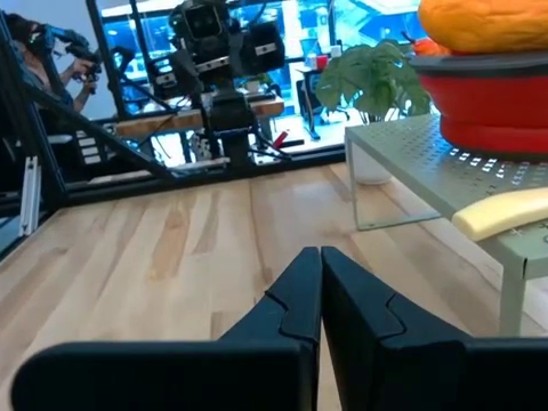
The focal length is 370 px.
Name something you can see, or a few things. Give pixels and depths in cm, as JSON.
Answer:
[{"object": "yellow knife", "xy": [546, 206], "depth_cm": 18.2}]

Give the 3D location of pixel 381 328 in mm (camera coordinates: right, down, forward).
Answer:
(18, 20, 61)

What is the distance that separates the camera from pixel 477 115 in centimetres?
25.6

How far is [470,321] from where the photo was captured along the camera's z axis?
1.016ft

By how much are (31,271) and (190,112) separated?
1325 mm

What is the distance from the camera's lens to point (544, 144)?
0.241 meters

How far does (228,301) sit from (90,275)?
8.16 inches

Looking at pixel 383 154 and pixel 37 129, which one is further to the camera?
pixel 37 129

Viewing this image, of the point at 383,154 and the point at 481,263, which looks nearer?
the point at 383,154

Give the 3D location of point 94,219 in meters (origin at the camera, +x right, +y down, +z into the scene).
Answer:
(-0.312, 0.025, 0.659)

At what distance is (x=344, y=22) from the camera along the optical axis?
3.800 metres

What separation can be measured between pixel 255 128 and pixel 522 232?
0.595 meters

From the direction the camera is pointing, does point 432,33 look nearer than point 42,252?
Yes

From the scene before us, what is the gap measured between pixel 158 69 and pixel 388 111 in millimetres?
321

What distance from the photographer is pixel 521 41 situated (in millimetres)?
203

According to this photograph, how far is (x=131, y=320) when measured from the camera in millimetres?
382

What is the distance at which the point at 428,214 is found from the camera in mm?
498

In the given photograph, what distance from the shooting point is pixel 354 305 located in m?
0.070
